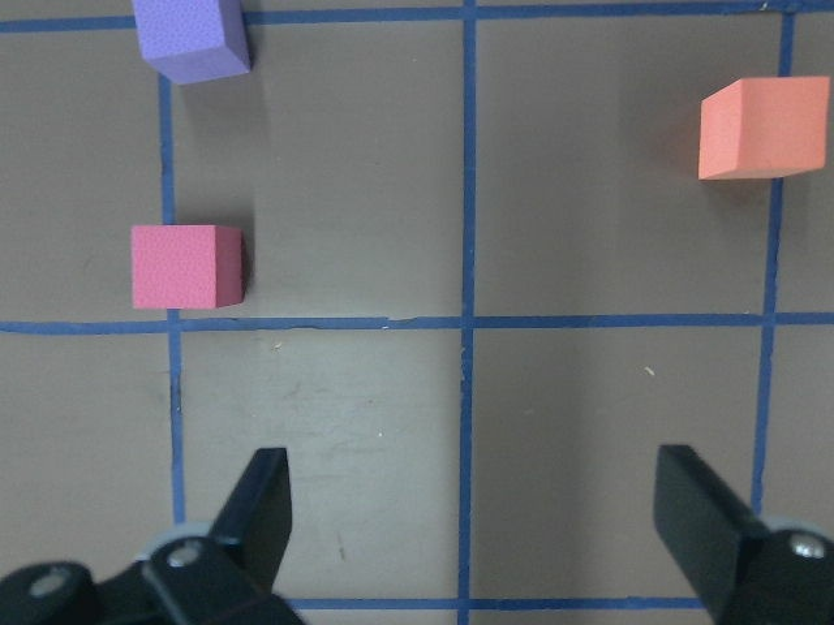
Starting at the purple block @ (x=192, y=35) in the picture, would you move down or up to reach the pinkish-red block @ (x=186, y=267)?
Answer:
down
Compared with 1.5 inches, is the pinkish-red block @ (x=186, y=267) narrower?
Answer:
no
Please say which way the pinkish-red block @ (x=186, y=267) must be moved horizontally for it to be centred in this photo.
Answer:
right
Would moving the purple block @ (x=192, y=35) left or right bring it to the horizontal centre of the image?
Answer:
right
